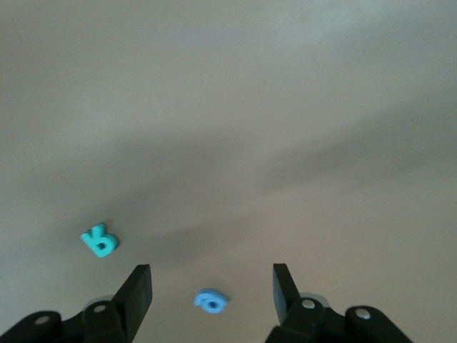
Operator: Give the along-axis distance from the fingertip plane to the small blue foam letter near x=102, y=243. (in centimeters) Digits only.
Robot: 14.4
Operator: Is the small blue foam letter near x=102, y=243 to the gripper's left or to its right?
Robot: left
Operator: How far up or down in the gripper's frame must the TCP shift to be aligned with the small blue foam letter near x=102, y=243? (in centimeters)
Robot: 3.7 down
